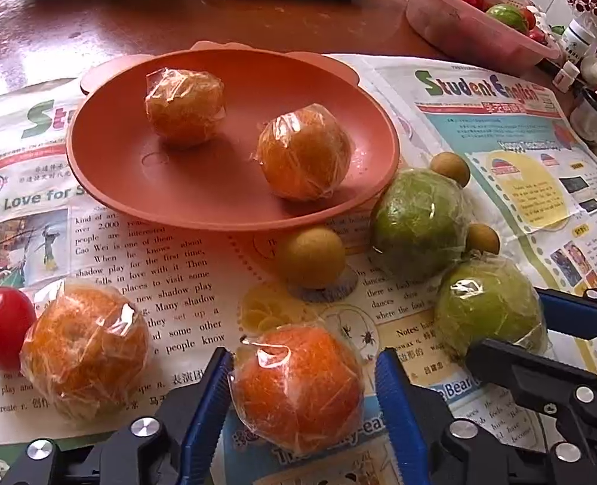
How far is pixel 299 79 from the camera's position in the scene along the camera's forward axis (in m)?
0.204

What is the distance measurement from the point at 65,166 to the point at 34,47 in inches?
7.31

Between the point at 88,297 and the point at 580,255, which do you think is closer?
the point at 88,297

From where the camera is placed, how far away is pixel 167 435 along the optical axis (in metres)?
0.071

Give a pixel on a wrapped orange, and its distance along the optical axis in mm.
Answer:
(297, 388), 90 mm

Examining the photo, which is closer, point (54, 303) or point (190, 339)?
point (54, 303)

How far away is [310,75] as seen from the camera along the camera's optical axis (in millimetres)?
203

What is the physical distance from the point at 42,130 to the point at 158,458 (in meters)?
0.184

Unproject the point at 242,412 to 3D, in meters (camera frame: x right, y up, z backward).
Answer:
(-0.016, -0.047, -0.095)

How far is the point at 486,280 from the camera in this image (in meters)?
0.127

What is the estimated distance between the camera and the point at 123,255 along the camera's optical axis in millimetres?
138

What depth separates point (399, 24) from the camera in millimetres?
368

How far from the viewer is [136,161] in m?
0.159

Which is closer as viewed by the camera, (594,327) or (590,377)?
(590,377)

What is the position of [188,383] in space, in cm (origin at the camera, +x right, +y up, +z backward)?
(-3.9, -4.8, -11.7)

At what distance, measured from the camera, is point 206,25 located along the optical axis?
270 mm

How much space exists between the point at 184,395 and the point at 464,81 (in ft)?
1.075

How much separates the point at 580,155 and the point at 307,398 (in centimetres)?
39.4

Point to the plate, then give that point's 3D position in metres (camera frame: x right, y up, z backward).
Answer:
(111, 158), at (-0.084, 0.039, -0.148)
